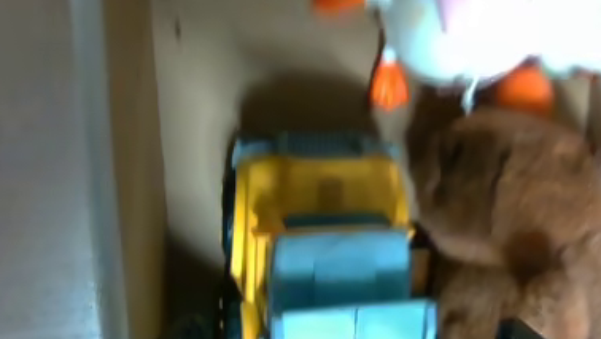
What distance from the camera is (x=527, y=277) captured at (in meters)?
0.140

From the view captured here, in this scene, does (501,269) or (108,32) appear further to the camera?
(501,269)

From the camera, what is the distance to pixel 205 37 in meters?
0.186

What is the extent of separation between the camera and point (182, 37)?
185 mm

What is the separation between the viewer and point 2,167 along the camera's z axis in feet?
0.602

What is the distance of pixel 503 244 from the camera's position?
0.476 ft

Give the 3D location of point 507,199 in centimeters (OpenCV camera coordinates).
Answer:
(6.0, 0.9, 14.6)

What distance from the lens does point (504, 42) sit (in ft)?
0.496

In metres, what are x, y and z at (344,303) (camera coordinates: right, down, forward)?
(0.011, 0.033, 0.128)

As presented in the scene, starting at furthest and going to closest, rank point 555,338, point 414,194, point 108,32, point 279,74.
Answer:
point 279,74
point 414,194
point 555,338
point 108,32

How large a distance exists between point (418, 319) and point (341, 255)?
0.082ft

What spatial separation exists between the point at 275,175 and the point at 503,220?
0.068 meters

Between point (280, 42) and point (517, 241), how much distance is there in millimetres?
108

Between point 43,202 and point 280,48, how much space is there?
100 mm

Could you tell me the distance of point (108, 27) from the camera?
0.104 metres

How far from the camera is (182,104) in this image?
0.623 ft

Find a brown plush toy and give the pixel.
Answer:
(554, 234)

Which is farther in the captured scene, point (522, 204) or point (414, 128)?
point (414, 128)
